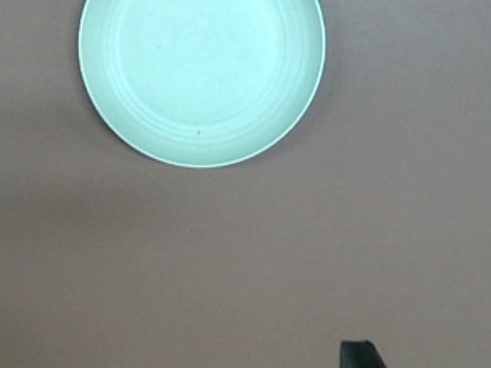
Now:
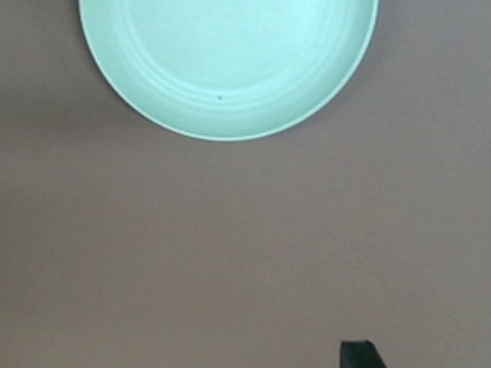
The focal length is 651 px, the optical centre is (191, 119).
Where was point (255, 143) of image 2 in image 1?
[230, 172]
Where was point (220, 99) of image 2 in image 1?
[198, 133]
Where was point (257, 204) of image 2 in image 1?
[234, 228]
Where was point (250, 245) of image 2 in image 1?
[229, 265]
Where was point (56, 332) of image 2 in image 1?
[56, 354]
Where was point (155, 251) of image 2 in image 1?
[145, 273]
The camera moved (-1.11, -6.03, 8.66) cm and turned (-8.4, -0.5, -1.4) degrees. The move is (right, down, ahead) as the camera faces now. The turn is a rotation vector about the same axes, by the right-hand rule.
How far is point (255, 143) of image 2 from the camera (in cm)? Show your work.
Match in image 1: (230, 172)
Lens distortion: small
Corrected for the turn = (230, 172) rotated by (8.4, 0.5, 1.4) degrees = (236, 77)
Shift in y = 77 - 143 = -66 px
Pixels from centre = 77 - 119 = -42 px
Depth = (focal length · move down - pixels from centre · move ahead) / shift = (651 · (-6.03) - (-42) · 8.66) / (-66) = (-3925.53 - (-363.72)) / (-66) = -3561.81 / (-66) = 54.0 cm
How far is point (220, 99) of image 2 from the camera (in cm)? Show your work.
Match in image 1: (198, 133)
Lens distortion: small
Corrected for the turn = (198, 133) rotated by (8.4, 0.5, 1.4) degrees = (205, 37)
Shift in y = 37 - 99 = -62 px
Pixels from centre = 37 - 119 = -82 px
Depth = (focal length · move down - pixels from centre · move ahead) / shift = (651 · (-6.03) - (-82) · 8.66) / (-62) = (-3925.53 - (-710.12)) / (-62) = -3215.41 / (-62) = 51.9 cm
